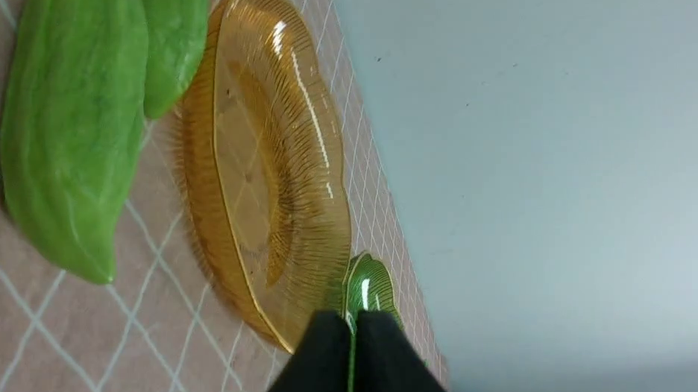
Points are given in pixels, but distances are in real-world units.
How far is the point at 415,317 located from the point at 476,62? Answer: It comes to 40.7 cm.
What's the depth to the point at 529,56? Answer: About 78.6 cm.
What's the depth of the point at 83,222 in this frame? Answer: About 23.6 cm from the camera.
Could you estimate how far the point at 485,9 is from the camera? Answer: Estimated at 76.2 cm.
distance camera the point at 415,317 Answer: Around 101.7 cm.
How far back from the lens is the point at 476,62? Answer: The depth is 80.4 cm.
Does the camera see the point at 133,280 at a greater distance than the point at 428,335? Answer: nope
